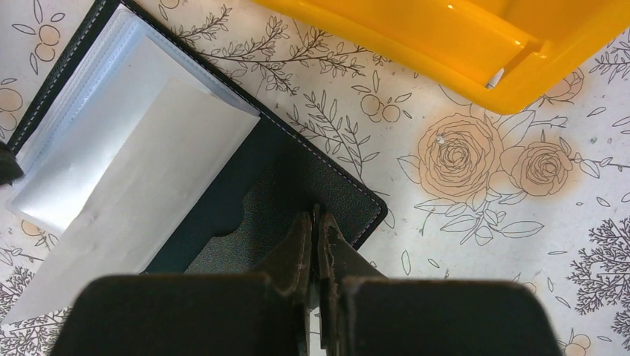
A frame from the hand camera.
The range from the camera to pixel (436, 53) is 4.4 inches.
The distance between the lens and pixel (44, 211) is 5.5 inches.
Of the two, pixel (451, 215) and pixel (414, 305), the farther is pixel (451, 215).
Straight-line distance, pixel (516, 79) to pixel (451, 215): 2.8 inches.
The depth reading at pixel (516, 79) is 4.2 inches.
